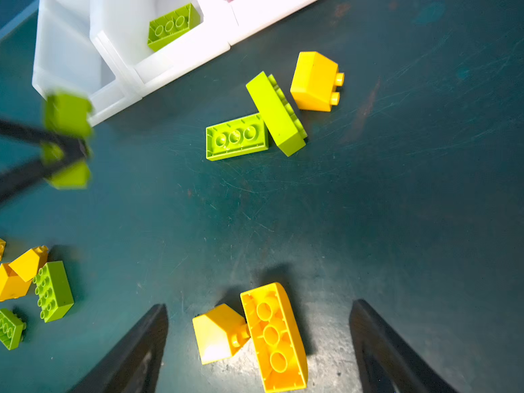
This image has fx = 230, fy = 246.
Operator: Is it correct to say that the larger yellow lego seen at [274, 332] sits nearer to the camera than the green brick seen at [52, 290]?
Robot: yes
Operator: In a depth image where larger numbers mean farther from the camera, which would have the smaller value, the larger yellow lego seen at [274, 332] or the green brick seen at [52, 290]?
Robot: the larger yellow lego
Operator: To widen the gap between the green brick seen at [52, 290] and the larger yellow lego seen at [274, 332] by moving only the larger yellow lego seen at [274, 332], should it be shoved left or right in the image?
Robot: right
